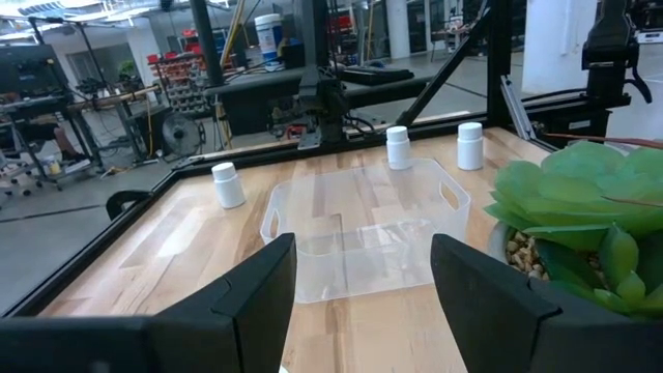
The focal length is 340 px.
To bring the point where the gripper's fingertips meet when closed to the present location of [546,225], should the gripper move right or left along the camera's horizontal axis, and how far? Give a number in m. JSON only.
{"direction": "right", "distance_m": 0.093}

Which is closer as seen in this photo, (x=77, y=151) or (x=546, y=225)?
(x=546, y=225)

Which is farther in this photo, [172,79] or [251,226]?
[172,79]

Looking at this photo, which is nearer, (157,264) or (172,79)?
(157,264)

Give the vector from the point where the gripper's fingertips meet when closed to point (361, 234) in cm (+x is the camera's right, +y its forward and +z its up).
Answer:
(2.2, 30.0, -3.5)

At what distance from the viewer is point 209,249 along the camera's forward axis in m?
0.500

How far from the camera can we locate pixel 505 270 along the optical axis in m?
0.078

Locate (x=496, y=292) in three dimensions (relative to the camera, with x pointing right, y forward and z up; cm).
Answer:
(3.4, 7.0, -2.2)

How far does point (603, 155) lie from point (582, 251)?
0.204 ft

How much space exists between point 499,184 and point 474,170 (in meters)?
0.487

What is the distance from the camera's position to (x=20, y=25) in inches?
129.70

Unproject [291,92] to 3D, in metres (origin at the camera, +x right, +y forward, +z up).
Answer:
(-0.136, 1.065, 0.309)

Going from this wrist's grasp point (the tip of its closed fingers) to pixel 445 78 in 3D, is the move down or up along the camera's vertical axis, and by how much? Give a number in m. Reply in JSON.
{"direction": "up", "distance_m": 0.287}

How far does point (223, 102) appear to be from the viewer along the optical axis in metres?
1.123

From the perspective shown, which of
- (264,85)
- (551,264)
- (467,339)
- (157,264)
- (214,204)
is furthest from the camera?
(264,85)

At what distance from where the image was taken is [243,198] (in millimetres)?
632

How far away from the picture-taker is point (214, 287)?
0.069 metres

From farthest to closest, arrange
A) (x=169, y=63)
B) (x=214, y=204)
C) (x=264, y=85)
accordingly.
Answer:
(x=169, y=63) → (x=264, y=85) → (x=214, y=204)

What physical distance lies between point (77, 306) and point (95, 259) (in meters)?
0.122

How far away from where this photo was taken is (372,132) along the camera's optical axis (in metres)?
0.849

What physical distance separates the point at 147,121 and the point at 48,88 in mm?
1030

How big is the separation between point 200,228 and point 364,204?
0.918 feet

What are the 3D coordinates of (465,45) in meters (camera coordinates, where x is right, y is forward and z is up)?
(0.304, 0.773, 0.336)

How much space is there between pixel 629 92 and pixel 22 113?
15.218 feet

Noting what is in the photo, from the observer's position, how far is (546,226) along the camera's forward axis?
16.1 centimetres

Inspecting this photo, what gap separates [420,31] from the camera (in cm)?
410.6

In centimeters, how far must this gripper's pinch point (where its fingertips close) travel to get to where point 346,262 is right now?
24.2
